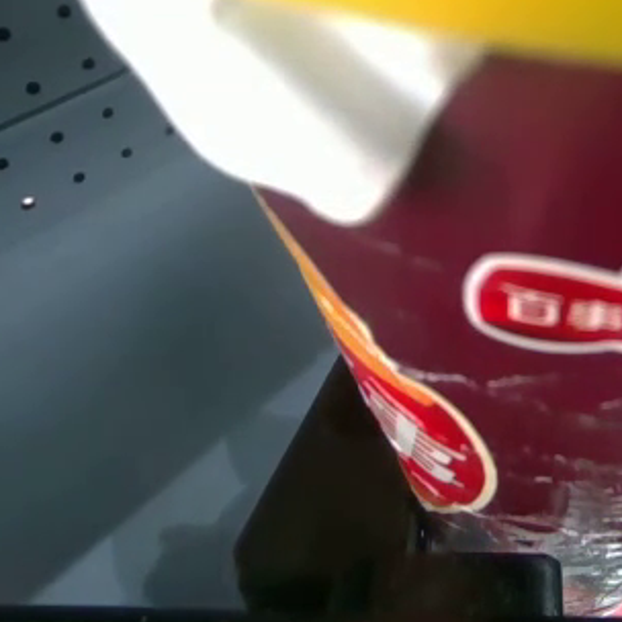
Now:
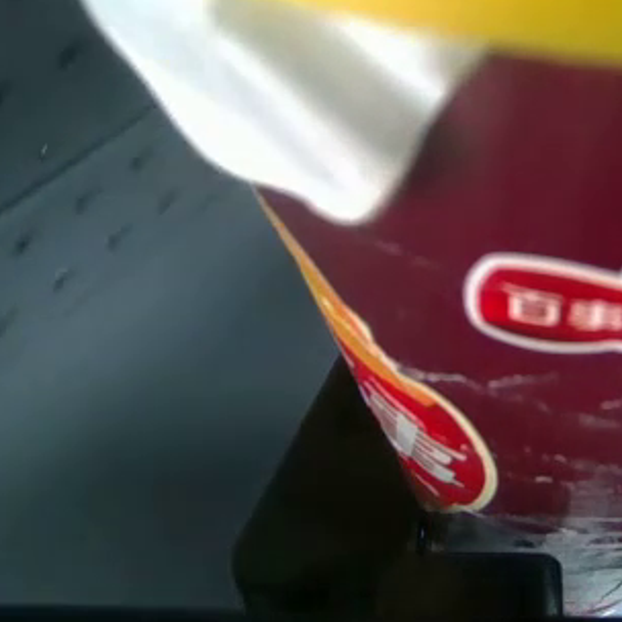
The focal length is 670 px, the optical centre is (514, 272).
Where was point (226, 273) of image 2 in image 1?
[213, 183]
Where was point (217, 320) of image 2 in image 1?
[203, 214]
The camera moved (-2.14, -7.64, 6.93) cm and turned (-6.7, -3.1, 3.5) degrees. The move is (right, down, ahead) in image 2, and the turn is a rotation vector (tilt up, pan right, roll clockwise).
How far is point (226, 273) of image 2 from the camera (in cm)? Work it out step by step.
Match in image 1: (213, 183)
Lens distortion: small
Without the rotation = (213, 183) rotated by (6.7, 3.1, -3.5) degrees = (243, 122)
Shift in y = 122 − 273 = -151 px
Pixels from centre = 122 − 272 = -150 px
Depth = (focal length × move down − pixels from centre × move ahead) ÷ shift = (670 × (-7.64) − (-150) × 6.93) ÷ (-151) = (-5118.8 − (-1039.5)) ÷ (-151) = -4079.3 ÷ (-151) = 27.0 cm
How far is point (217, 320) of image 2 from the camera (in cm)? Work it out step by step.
Match in image 1: (203, 214)
Lens distortion: small
Without the rotation = (203, 214) rotated by (6.7, 3.1, -3.5) degrees = (236, 154)
Shift in y = 154 − 320 = -166 px
Pixels from centre = 154 − 272 = -118 px
Depth = (focal length × move down − pixels from centre × move ahead) ÷ shift = (670 × (-7.64) − (-118) × 6.93) ÷ (-166) = (-5118.8 − (-817.74)) ÷ (-166) = -4301.06 ÷ (-166) = 25.9 cm
